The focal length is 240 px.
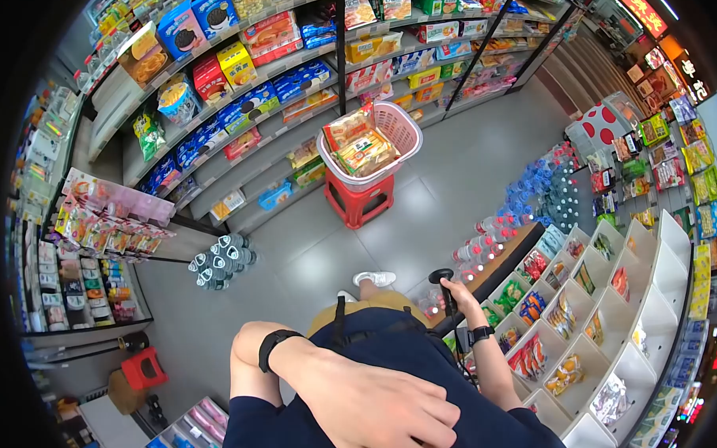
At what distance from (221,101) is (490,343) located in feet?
3.301

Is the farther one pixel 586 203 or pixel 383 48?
pixel 586 203

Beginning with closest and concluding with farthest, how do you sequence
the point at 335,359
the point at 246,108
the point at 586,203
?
the point at 335,359 → the point at 246,108 → the point at 586,203

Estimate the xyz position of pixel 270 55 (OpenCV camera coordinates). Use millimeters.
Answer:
(-286, -531, 594)

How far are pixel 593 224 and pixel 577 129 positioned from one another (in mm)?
1122

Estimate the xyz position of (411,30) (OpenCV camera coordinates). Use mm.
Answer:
(216, -878, 817)

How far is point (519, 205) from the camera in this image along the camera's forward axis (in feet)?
4.725

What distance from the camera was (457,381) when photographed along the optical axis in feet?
0.943

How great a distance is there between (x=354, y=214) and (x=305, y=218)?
40.4cm

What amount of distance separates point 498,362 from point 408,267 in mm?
1342

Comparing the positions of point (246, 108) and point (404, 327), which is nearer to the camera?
point (404, 327)

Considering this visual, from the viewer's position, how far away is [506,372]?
1.293ft

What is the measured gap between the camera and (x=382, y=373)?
18.3 cm

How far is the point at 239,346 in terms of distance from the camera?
0.318 meters

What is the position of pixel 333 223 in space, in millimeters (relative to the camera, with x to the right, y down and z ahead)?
(-168, -4, 1601)

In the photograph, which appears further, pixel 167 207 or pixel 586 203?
pixel 586 203

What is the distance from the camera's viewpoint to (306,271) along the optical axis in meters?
1.548

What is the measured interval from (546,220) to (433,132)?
1.093 meters

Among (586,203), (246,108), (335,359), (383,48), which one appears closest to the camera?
(335,359)

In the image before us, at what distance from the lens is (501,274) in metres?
1.116

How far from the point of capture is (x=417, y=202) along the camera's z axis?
5.710ft

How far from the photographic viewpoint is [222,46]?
52.0 centimetres

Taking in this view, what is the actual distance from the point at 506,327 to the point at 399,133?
1.034m
